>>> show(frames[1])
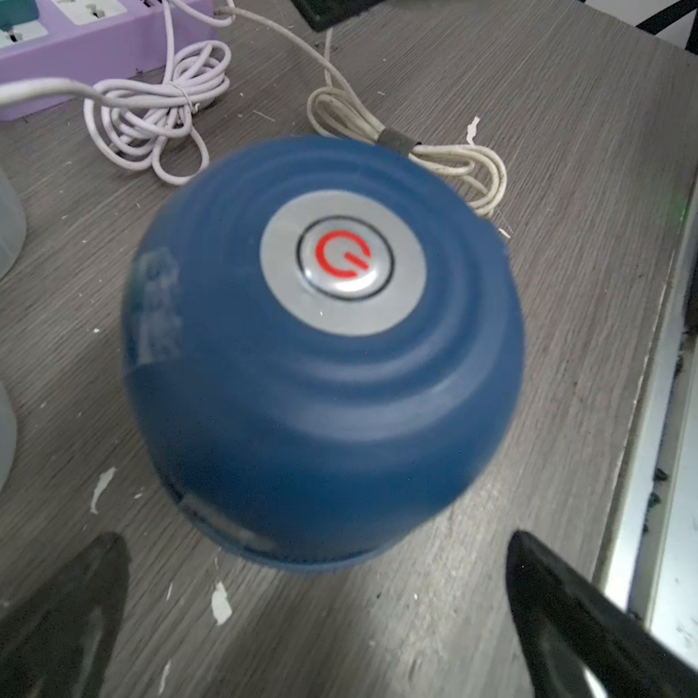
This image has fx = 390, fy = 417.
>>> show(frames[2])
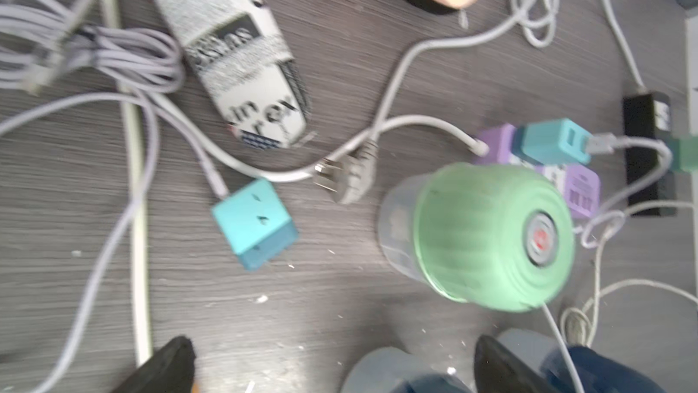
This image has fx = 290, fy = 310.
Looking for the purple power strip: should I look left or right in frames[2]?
Right
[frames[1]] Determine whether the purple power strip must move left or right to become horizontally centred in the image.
Right
